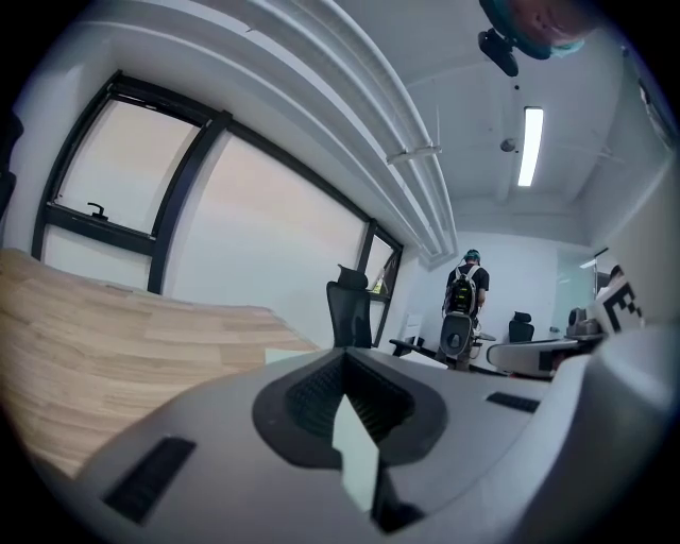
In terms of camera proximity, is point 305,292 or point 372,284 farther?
point 372,284

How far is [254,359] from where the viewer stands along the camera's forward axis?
31.7 centimetres

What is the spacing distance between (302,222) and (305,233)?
0.086 metres

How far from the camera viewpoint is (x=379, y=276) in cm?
219.8

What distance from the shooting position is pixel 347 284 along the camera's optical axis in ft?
3.733

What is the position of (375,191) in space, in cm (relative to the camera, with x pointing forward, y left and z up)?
(128.7, -30.6, 67.9)

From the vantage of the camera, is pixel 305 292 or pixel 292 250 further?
pixel 305 292

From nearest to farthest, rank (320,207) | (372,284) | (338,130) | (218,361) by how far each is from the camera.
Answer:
1. (218,361)
2. (338,130)
3. (320,207)
4. (372,284)

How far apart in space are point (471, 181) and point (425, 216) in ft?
5.281

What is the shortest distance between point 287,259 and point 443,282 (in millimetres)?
2688

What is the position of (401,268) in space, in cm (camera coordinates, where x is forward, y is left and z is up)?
(225.0, -88.7, 3.2)

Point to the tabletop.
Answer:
(97,341)

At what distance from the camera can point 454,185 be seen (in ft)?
7.806

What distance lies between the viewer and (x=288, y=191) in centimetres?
106.1

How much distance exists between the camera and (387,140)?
0.890 metres

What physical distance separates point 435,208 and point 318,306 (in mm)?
1631

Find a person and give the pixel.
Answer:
[481,278]

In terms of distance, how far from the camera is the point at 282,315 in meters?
1.159

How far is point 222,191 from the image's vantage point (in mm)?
766

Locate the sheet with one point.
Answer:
[356, 452]
